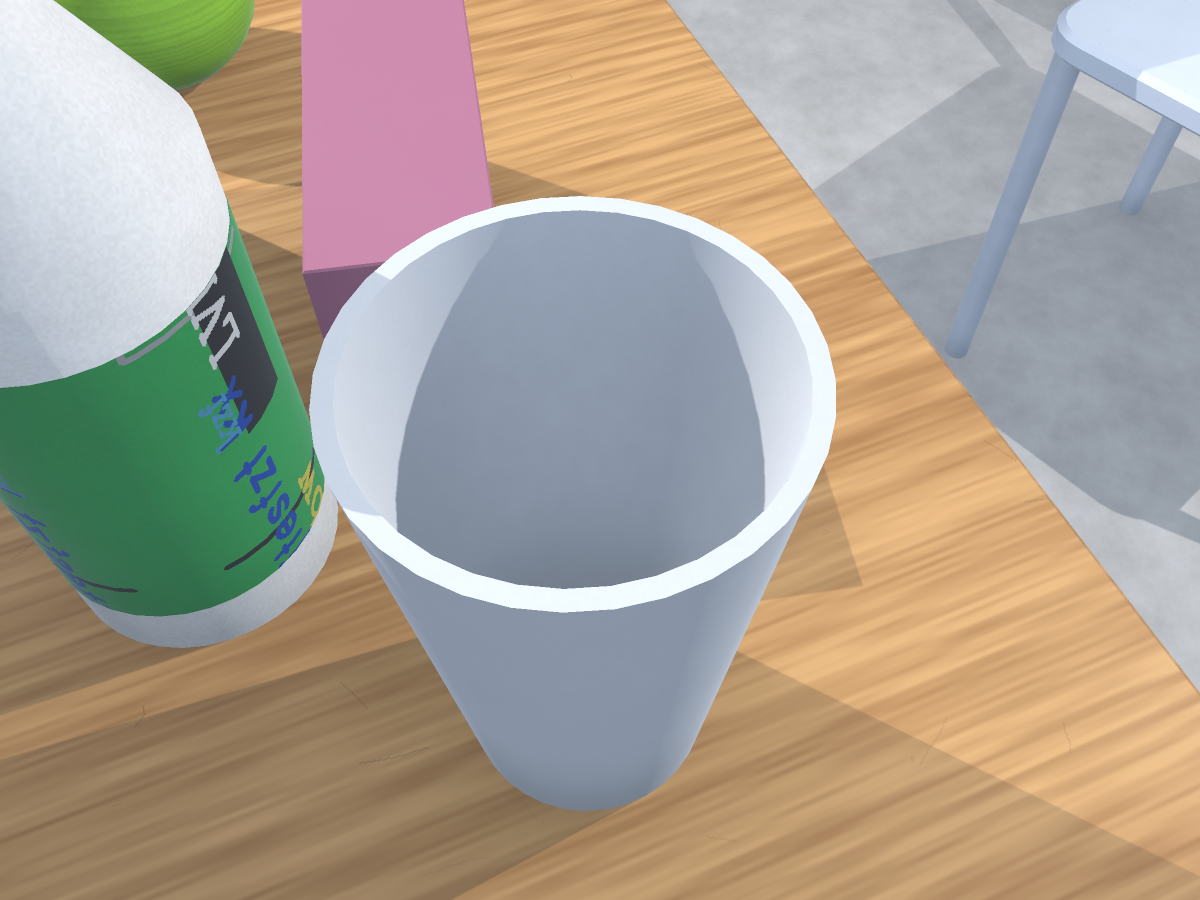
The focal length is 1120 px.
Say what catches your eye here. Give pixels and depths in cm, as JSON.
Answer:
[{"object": "cup", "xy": [576, 469], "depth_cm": 20.9}]

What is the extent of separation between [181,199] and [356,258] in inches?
2.40

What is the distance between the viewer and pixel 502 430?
195 mm

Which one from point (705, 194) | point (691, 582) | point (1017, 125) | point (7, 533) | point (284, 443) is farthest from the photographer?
point (1017, 125)

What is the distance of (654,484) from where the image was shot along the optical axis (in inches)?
8.16

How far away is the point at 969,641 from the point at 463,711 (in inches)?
4.41

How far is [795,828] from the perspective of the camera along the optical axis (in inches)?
8.55

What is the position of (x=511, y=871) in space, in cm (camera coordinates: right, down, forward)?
(-1.7, 8.0, 21.3)

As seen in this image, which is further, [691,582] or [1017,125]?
[1017,125]

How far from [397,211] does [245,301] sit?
0.169 ft

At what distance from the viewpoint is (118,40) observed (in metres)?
0.311

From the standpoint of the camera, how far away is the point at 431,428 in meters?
0.181

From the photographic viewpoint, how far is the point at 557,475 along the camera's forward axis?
210 mm

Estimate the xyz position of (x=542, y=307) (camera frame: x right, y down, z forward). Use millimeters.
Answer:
(-9, -23, 178)

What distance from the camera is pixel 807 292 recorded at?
0.975 feet

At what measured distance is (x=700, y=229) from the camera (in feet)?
0.532

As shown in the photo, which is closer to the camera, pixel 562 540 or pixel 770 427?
pixel 770 427

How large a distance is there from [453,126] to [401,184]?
0.021 metres
